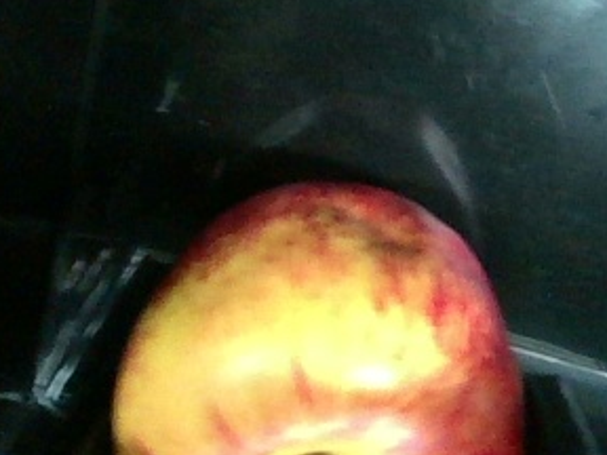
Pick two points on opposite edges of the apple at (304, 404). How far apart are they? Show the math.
True size ≈ 6.5 cm
Endpoints: (114, 404), (521, 404)
Apparent size = 521 − 114 = 407 px
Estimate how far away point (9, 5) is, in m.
0.165
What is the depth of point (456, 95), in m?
0.169
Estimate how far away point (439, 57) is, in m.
0.166
